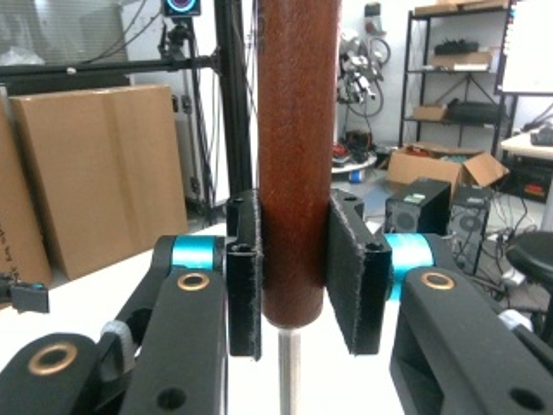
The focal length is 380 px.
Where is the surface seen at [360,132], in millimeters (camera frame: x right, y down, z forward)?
(738, -667, 3385)

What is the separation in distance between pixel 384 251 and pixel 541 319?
1.569 m

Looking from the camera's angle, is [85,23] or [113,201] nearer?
[113,201]

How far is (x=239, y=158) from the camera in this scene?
1571mm

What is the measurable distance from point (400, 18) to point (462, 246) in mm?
2247

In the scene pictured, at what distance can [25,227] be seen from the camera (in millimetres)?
1517

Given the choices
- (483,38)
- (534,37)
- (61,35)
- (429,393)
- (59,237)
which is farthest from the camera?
(483,38)

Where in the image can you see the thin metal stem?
[284, 370]

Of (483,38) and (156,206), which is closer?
(156,206)

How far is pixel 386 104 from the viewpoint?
134.74 inches

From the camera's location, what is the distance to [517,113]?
2.687 meters

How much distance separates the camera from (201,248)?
0.274 feet

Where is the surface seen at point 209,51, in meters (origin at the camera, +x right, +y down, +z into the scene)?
(-0.268, -0.628, 1.490)

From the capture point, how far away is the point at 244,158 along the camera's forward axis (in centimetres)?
157.6

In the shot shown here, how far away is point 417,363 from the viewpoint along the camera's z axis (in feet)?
0.240

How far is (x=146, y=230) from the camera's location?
2.036 metres

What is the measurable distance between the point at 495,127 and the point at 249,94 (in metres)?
1.989

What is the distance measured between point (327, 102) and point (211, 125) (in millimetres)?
1530
